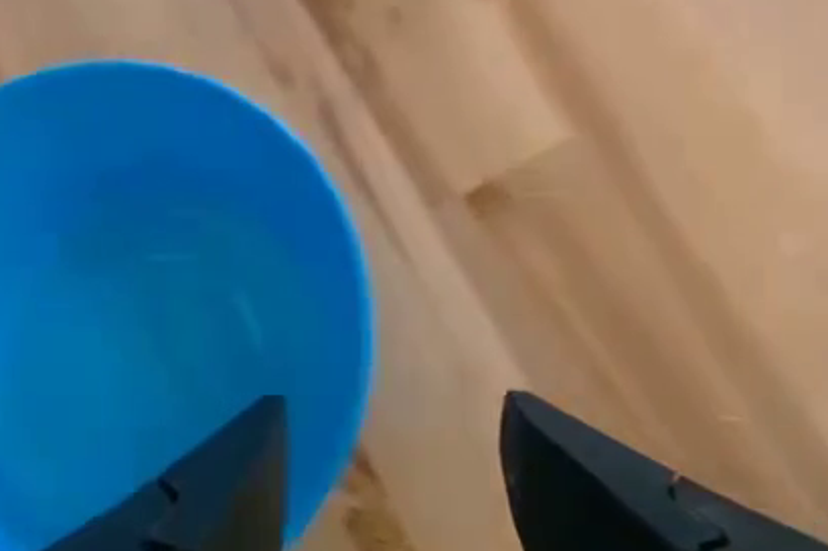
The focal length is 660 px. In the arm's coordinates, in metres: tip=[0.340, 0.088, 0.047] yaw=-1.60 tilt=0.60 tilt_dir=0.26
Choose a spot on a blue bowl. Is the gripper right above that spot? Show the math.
Blue bowl: at (96, 282)
Spot straight below the gripper: (424, 428)
Gap right in the picture ~ -0.087 m
Gap up in the picture ~ 0.038 m
Picture right, in the arm's axes = (cos(yaw), sin(yaw)) = (cos(-1.60), sin(-1.60)) = (-0.029, -1.000)
Picture up, in the arm's axes = (-sin(yaw), cos(yaw)) = (1.000, -0.029)
Move = gap right * picture right + gap up * picture up = -0.087 * (-0.029, -1.000) + 0.038 * (1.000, -0.029) = (0.041, 0.086) m
Goal = tip + move = (0.340, 0.088) + (0.041, 0.086) = (0.381, 0.174) m
Length of the move = sqrt(0.041**2 + 0.086**2) = 0.095 m
Lined up (within 0.02 m)? 0.095 >= 0.02, so no
